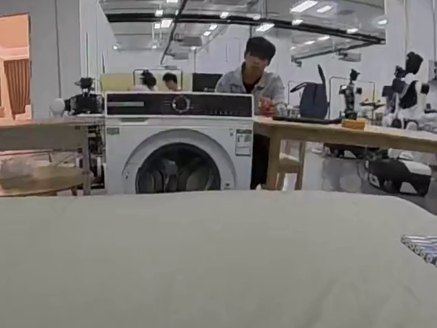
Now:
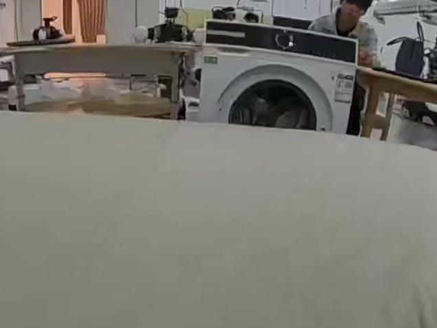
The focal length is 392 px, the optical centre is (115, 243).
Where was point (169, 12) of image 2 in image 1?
[84, 83]
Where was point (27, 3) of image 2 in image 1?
out of view
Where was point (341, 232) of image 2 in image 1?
[197, 294]
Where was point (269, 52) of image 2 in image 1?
[167, 117]
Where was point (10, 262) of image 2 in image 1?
out of view
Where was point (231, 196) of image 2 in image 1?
[98, 271]
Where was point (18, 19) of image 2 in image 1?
out of view
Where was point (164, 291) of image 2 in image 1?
out of view
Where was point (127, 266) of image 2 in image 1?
out of view
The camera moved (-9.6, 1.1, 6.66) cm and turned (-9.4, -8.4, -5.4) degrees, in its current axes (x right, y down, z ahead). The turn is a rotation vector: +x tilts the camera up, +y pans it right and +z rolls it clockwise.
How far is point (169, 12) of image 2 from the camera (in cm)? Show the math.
Same point in image 1: (84, 83)
Lens distortion: too large to triangulate
Estimated depth: about 250.4 cm
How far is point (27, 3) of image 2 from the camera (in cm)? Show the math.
Same point in image 1: out of view, so can't triangulate
Estimated depth: about 558.9 cm
